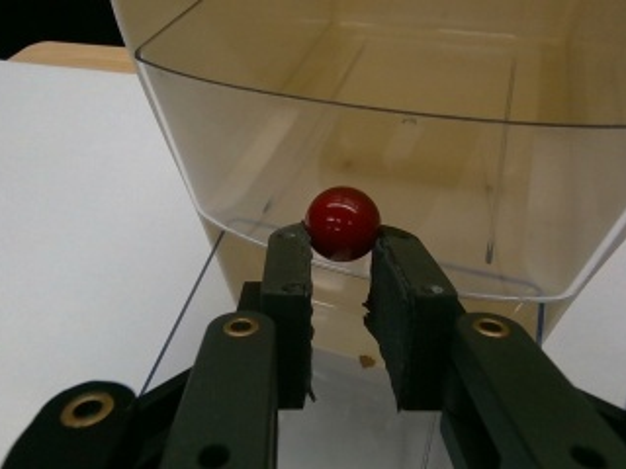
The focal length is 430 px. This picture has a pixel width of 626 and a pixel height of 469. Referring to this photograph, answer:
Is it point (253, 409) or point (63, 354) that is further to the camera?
point (63, 354)

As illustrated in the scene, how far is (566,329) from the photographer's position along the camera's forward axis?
0.718 ft

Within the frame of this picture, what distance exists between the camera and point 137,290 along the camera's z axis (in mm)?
262

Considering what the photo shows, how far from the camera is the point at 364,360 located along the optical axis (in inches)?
8.53

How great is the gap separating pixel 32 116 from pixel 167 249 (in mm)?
255

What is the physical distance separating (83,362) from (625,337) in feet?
0.936

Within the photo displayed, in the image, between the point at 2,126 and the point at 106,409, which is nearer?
the point at 106,409

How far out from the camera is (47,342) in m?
0.243

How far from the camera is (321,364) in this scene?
0.721ft

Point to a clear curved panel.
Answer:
(421, 147)

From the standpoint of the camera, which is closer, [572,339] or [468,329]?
[468,329]

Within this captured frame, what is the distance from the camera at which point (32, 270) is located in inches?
11.05

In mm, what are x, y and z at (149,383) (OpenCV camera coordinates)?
(-86, 79, 221)

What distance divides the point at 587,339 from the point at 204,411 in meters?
0.225

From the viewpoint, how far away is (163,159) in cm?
34.5

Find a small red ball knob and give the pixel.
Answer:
[343, 219]

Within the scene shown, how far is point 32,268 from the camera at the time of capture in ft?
0.924

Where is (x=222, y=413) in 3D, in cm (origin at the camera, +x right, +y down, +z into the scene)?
(-1.1, 2.2, 5.1)

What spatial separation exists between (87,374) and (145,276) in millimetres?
66
